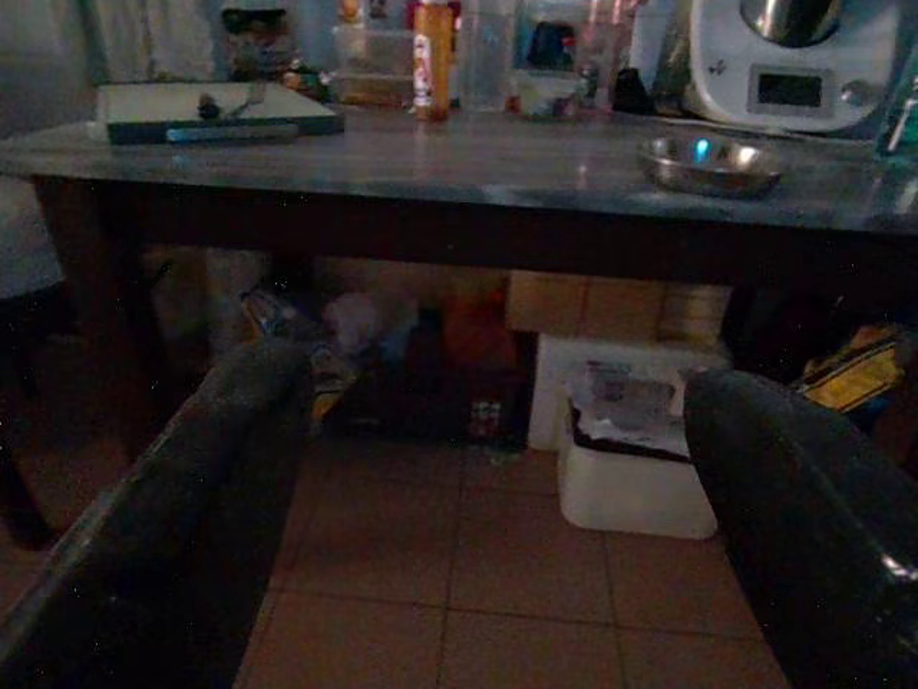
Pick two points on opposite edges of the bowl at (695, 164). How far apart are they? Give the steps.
Physical size ≈ 12.7 cm
Endpoints: (639, 157), (781, 175)
Apparent size = √((781 - 639)² + (175 - 157)²) = 143 px
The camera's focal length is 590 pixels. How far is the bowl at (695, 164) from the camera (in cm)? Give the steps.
Depth = focal length · physical size / apparent size = 590 · 12.7 / 143 = 52.4 cm
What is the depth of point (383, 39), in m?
0.896
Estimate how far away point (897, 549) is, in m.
0.059
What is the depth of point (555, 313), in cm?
110.1
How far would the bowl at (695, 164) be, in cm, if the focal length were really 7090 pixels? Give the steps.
Depth = focal length · physical size / apparent size = 7090 · 12.7 / 143 = 629.7 cm
